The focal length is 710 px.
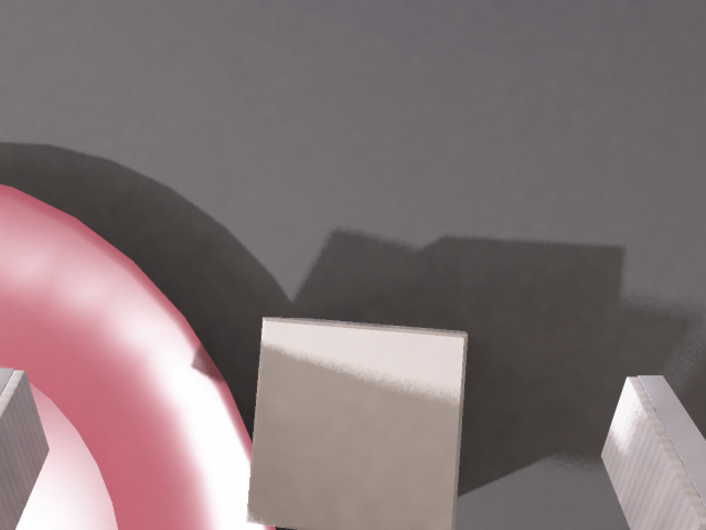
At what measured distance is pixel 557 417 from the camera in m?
0.160

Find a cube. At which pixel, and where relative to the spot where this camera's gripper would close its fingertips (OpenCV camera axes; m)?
(356, 426), offset (0.005, 0.003, 0.003)

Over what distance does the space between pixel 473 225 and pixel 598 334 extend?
0.119 feet

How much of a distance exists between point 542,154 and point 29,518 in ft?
0.493

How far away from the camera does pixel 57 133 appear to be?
0.183m

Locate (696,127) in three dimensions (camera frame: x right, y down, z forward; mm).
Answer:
(76, -30, 160)

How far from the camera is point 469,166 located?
0.167m

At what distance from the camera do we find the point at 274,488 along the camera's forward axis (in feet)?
0.425

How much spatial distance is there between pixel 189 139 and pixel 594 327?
106 mm

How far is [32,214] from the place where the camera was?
6.37 inches

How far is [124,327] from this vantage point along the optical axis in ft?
0.524

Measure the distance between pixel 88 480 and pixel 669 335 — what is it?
0.453 ft

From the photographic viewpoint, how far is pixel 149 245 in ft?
0.580

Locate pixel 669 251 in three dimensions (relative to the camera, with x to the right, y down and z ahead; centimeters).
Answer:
(6.9, -0.3, 15.9)

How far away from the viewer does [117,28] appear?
0.183 meters
